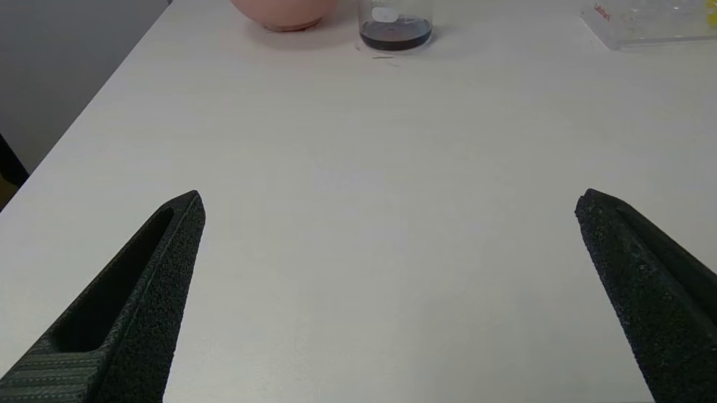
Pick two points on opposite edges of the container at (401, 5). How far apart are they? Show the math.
Physical span ≈ 7.2 cm
Edges: (358, 5), (433, 5)
Apparent span = 433 - 358 = 75 px
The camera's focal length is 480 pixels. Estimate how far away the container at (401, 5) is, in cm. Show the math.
Depth = focal length * physical span / apparent span = 480 * 7.2 / 75 = 46.1 cm
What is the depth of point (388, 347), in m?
0.237
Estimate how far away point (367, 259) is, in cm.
27.8
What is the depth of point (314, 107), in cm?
40.1
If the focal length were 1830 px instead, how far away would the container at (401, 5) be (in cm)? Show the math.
Depth = focal length * physical span / apparent span = 1830 * 7.2 / 75 = 175.7 cm
